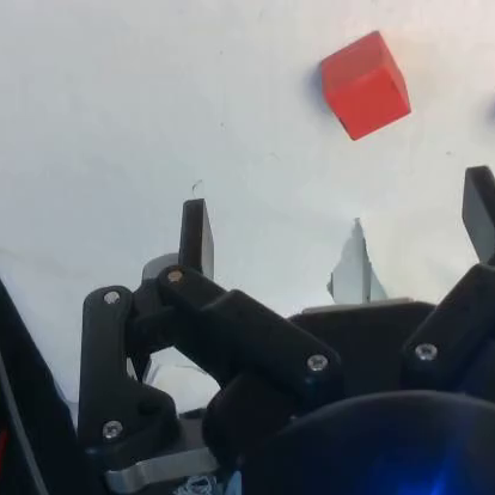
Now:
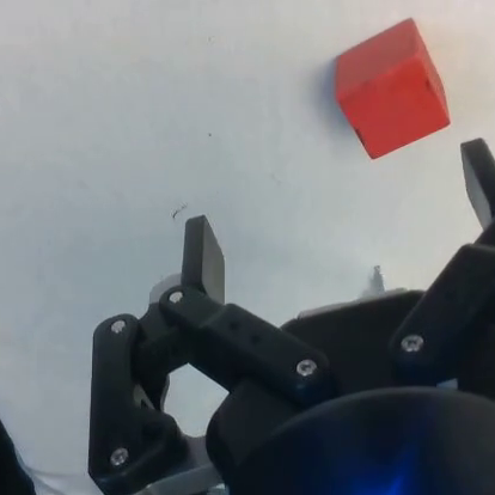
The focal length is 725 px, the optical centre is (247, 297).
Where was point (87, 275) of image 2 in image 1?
[121, 239]
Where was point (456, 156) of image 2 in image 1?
[416, 130]
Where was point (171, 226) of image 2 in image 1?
[191, 196]
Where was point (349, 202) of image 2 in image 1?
[334, 170]
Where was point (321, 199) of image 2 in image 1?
[311, 169]
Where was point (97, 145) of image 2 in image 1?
[131, 136]
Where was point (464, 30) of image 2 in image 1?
[418, 38]
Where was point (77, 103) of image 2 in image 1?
[115, 105]
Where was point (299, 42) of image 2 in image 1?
[292, 51]
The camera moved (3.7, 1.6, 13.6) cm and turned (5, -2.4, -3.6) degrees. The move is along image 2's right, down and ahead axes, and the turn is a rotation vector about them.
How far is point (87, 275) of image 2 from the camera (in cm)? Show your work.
Same point in image 1: (121, 239)
Lens distortion: small
Without the rotation = (121, 239) rotated by (-5, 2.4, 3.6) degrees = (154, 296)
Parallax in x = 154 − 87 = 67 px
Pixels from centre = 154 − 247 = -93 px
Depth = (focal length × move right − pixels from centre × move ahead) / parallax = (725 × 3.7 − (-93) × 13.6) / 67 = (2682.5 − (-1264.8)) / 67 = 3947.3 / 67 = 58.9 cm
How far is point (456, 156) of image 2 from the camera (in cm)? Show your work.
Same point in image 1: (416, 130)
Lens distortion: small
Without the rotation = (416, 130) rotated by (-5, 2.4, 3.6) degrees = (454, 206)
Parallax in y = 206 − 156 = 50 px
Pixels from centre = 206 − 297 = -91 px
Depth = (focal length × move down − pixels from centre × move ahead) / parallax = (725 × 1.6 − (-91) × 13.6) / 50 = (1160 − (-1237.6)) / 50 = 2397.6 / 50 = 48.0 cm
